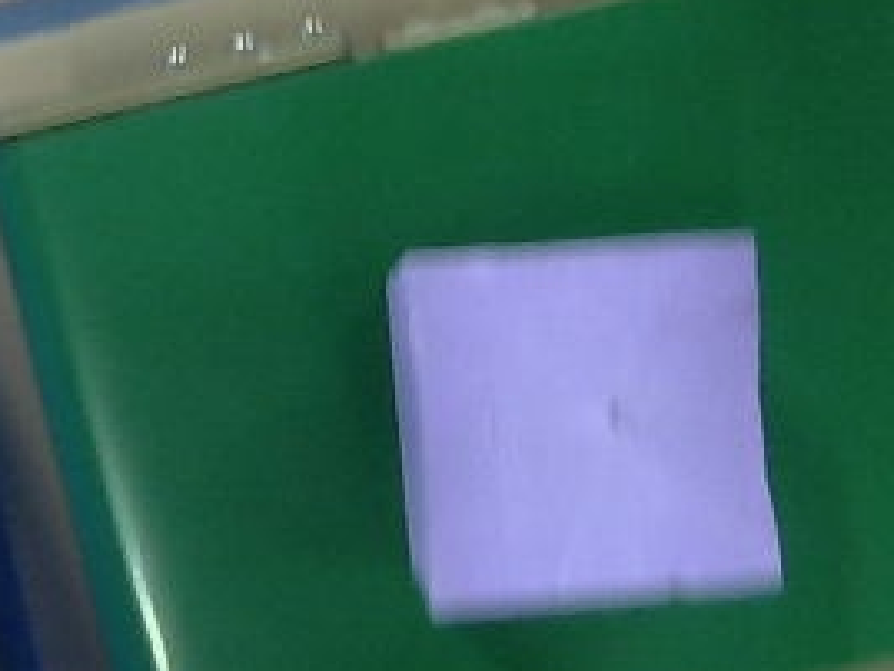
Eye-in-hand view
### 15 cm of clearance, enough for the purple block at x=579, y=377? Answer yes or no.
yes

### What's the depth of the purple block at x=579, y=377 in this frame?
~29.0 cm

